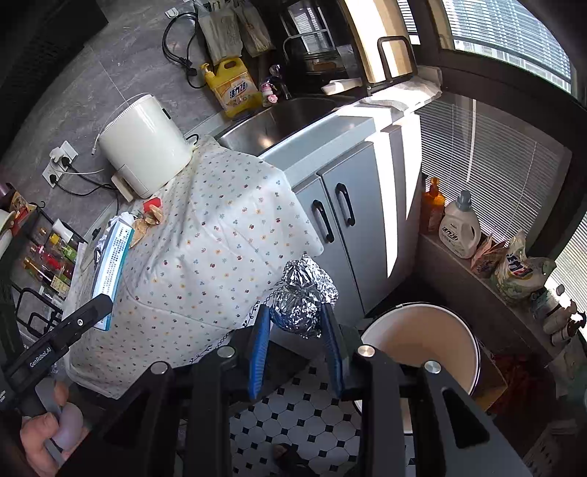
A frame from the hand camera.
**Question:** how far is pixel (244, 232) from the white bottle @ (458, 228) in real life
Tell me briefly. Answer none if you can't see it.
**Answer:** Looks like 66.3 cm.

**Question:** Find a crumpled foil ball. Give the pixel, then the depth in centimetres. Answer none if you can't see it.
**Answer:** (306, 293), 12.2 cm

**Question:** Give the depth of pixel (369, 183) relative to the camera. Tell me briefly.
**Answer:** Looks like 46.8 cm.

